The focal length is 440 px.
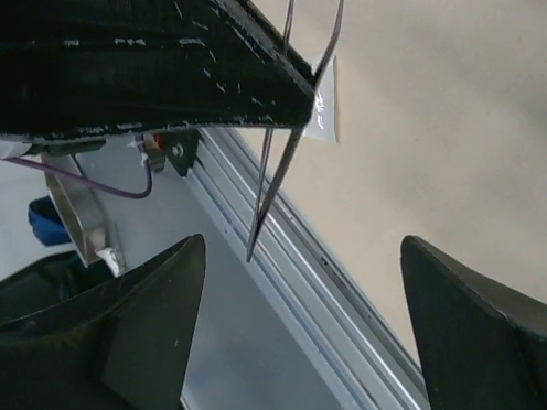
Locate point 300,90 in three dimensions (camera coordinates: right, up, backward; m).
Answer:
(0.007, 0.031, -0.118)

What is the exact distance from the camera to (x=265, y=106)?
0.390 ft

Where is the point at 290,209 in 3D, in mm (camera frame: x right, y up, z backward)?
(15, -4, -369)

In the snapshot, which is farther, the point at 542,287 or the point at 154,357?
the point at 542,287

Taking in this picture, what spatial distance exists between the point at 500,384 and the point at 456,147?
0.173m

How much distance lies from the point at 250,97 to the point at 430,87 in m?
0.144

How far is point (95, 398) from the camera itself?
0.075 m

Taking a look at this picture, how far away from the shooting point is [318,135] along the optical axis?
0.998 feet

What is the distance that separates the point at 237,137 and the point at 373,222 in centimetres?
16.5

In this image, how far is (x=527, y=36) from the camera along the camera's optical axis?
17.8cm

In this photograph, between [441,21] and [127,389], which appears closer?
[127,389]

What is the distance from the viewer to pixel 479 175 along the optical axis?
0.710 feet

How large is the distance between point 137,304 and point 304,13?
246 millimetres

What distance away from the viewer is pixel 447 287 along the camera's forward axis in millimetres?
99

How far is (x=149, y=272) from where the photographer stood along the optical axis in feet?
0.356

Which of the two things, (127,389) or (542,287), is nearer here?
(127,389)

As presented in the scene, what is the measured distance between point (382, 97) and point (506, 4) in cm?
8.5

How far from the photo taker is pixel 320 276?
1.190 feet

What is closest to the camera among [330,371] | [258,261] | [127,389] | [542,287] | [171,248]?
[127,389]

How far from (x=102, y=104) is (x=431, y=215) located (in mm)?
196

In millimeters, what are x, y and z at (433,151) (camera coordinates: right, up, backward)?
(89, 30, -234)

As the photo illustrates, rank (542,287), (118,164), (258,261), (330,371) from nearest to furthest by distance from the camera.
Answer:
(542,287)
(330,371)
(258,261)
(118,164)

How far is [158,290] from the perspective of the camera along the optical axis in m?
0.104
